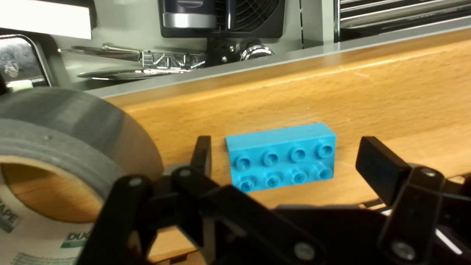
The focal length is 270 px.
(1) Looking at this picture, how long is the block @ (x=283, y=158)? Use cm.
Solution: 6.3 centimeters
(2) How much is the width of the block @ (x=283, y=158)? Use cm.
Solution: 3.5 centimeters
